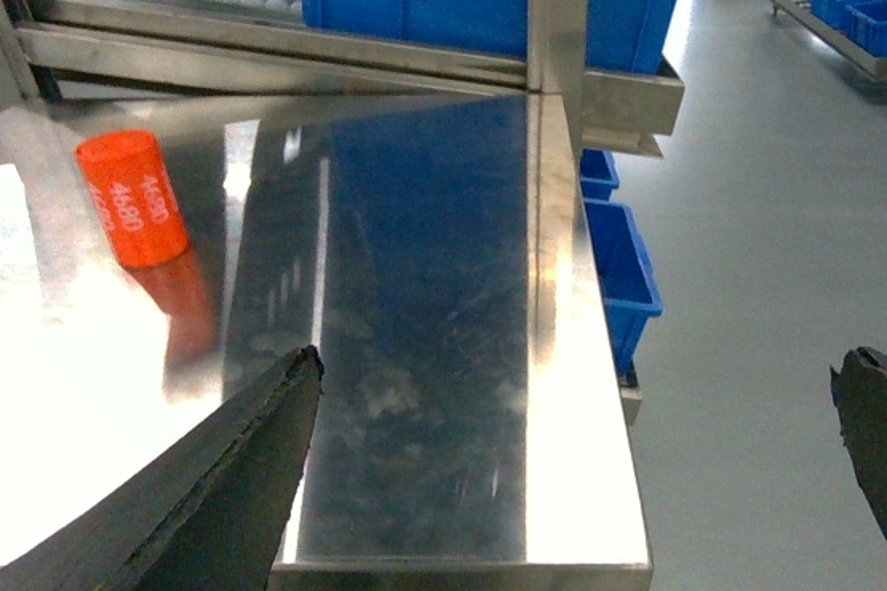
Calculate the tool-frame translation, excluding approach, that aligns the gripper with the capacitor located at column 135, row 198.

left: 0.261 m, down: 0.124 m

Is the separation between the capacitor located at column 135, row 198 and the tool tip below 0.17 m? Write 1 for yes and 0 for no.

0

